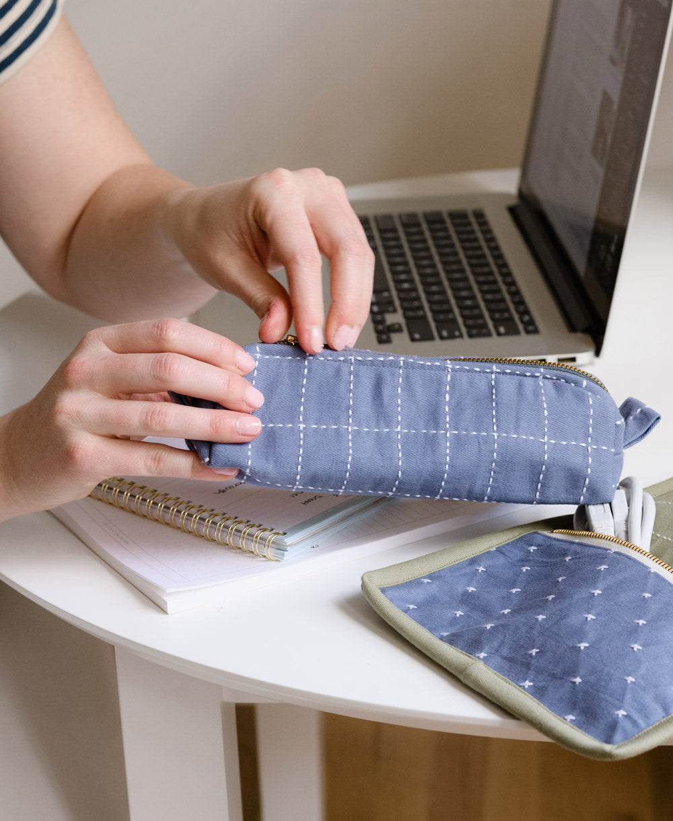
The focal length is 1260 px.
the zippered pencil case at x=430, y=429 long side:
20.3 cm
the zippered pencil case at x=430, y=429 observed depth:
53.8 cm
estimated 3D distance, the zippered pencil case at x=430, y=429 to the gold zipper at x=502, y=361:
5.4 cm
